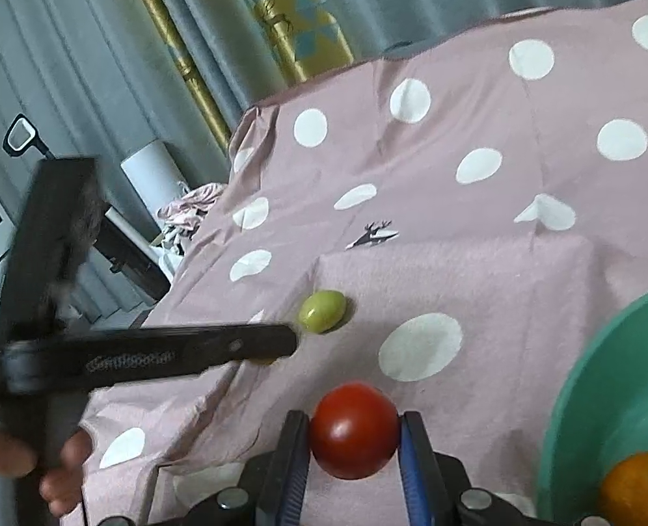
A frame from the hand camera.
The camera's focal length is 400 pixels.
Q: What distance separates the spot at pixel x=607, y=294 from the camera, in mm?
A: 226 millimetres.
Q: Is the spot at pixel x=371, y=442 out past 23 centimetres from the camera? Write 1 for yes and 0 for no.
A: 0
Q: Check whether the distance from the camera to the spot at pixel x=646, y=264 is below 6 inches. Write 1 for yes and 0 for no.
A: 0
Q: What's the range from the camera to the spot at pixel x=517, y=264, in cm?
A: 29.6 centimetres.
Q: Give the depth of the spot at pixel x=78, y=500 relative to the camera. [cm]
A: 14.8 centimetres.
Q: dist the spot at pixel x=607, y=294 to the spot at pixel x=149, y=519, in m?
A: 0.380 metres.
